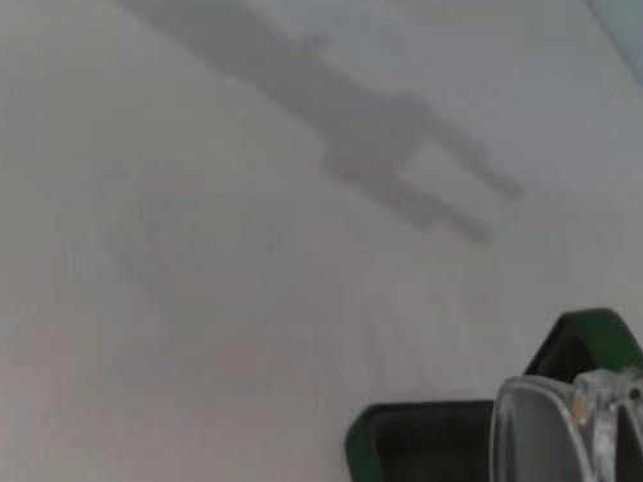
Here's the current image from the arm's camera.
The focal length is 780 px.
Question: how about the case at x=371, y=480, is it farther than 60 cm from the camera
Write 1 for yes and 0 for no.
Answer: 0

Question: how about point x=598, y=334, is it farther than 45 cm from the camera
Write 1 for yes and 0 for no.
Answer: 0

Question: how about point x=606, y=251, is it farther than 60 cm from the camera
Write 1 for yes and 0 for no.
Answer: 0

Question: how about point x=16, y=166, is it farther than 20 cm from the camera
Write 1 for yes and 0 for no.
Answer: 1

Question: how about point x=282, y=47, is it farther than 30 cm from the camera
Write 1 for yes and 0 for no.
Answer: 1

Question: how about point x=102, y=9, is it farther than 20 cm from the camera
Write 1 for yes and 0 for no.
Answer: 1

